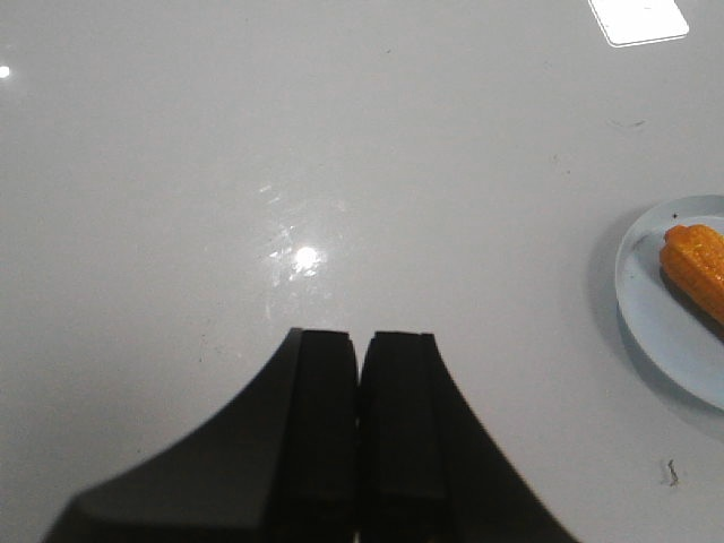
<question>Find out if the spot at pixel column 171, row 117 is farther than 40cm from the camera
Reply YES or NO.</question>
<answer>YES</answer>
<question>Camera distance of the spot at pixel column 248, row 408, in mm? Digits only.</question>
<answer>86</answer>
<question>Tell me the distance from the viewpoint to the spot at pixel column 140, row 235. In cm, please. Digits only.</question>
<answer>50.4</answer>
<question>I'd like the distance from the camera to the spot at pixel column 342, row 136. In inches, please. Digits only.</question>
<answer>21.5</answer>
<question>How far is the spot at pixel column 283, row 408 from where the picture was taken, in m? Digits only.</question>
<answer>0.087</answer>
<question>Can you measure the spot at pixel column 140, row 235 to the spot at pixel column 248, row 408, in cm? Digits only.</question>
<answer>45.8</answer>
